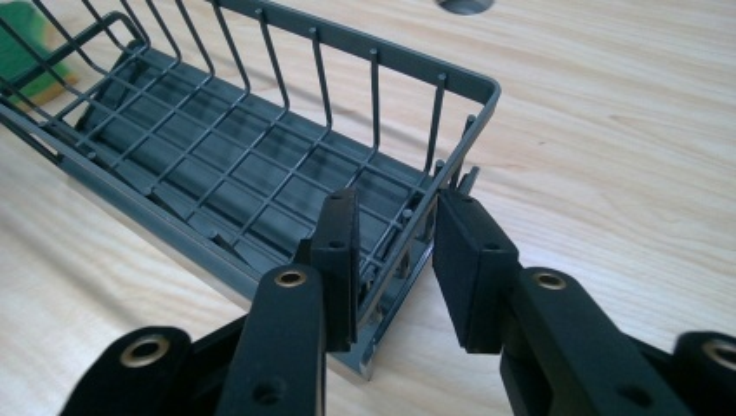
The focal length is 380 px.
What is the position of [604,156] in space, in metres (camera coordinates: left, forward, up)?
(-0.143, 0.226, 0.031)

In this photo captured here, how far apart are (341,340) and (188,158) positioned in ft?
0.56

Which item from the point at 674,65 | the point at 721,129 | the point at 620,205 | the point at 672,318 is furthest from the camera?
the point at 674,65

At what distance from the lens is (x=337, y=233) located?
3.20 inches

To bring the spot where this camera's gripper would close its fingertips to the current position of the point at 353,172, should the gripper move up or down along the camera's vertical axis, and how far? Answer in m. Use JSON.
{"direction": "up", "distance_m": 0.026}

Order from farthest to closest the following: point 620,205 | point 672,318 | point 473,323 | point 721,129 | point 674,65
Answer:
point 674,65 → point 721,129 → point 620,205 → point 672,318 → point 473,323

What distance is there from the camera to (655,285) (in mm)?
188

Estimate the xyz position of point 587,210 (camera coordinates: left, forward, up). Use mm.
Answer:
(-123, 209, -2)

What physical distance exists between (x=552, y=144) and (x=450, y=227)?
176mm

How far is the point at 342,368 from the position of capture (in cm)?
17.7

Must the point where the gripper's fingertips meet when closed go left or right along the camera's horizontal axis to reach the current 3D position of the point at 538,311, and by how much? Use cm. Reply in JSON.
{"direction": "right", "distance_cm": 2.0}

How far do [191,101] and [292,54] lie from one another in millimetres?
86

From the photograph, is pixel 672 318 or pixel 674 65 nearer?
pixel 672 318

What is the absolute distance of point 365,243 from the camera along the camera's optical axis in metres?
0.19

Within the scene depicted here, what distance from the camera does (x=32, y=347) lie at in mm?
188

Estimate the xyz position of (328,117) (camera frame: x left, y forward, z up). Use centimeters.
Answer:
(2.3, 22.2, 5.3)

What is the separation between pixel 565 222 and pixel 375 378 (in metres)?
0.13

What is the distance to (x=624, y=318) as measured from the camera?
0.594 ft

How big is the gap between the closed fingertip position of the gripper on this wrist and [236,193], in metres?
0.12

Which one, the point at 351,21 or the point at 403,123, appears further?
the point at 351,21

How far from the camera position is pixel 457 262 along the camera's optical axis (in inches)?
3.37

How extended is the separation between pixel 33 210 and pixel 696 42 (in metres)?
0.46

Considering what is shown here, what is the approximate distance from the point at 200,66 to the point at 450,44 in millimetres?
189

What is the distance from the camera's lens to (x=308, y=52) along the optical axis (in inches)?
11.21

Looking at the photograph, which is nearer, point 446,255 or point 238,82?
point 446,255

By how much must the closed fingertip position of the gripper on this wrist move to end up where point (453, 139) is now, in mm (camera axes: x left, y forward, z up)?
(-46, 126, 50)

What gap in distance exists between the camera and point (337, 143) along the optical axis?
0.727ft
